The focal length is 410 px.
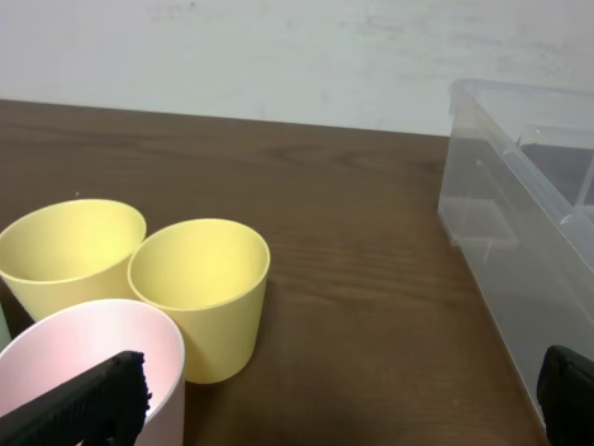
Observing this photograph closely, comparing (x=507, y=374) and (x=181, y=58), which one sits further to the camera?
(x=181, y=58)

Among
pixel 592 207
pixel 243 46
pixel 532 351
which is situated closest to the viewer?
pixel 532 351

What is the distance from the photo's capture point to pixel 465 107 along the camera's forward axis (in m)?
0.340

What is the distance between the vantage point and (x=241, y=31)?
54.2 cm

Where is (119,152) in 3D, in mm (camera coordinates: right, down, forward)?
(-209, -83, 508)

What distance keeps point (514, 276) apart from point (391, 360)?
10.5 cm

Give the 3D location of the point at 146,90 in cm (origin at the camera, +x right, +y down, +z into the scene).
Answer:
(-20.9, -18.5, 59.4)

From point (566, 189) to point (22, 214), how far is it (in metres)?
0.562

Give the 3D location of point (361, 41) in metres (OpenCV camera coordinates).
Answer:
(0.086, -0.240, 0.537)

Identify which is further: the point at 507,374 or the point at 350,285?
the point at 350,285

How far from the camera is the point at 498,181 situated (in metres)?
0.289

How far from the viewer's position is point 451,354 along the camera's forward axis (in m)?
0.293

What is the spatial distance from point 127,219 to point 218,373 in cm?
11.4

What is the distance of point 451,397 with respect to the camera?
0.872 feet

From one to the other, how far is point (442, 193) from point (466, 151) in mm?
82

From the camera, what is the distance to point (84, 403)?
7.7 centimetres

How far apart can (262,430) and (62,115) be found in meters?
0.520

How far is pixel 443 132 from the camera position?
0.602 meters

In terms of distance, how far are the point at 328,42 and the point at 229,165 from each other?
21.3cm

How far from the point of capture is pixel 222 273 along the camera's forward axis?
286 mm

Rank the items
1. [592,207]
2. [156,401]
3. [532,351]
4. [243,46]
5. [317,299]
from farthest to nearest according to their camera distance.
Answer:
1. [243,46]
2. [592,207]
3. [317,299]
4. [532,351]
5. [156,401]

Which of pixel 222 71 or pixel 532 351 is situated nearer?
pixel 532 351

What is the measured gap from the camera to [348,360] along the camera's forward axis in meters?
0.287
